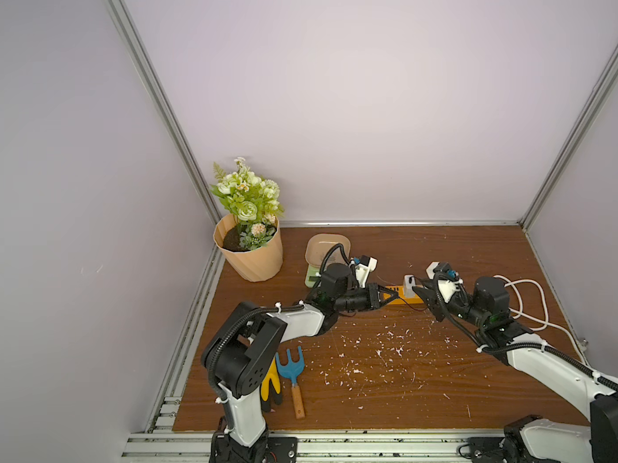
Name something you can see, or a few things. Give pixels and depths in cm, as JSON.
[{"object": "yellow black garden glove", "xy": [273, 378], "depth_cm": 84.7}, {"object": "green white artificial flowers", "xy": [253, 202], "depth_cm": 92.0}, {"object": "beige flower pot", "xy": [254, 248], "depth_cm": 92.1}, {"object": "aluminium mounting rail", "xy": [409, 452], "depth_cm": 76.3}, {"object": "blue garden fork", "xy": [290, 368], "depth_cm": 87.0}]
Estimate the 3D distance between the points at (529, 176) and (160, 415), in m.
1.339
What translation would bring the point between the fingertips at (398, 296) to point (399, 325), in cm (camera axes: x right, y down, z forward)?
1.6, 10.0, 9.9
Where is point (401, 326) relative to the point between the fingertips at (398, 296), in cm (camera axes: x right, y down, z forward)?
2.4, 10.5, 9.8
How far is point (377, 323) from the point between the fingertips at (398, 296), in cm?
15.2
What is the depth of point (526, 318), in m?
0.968
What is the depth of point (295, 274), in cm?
109.9
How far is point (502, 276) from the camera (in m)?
1.074
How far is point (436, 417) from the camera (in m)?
0.802
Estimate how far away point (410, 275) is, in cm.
96.2
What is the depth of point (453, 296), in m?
0.730
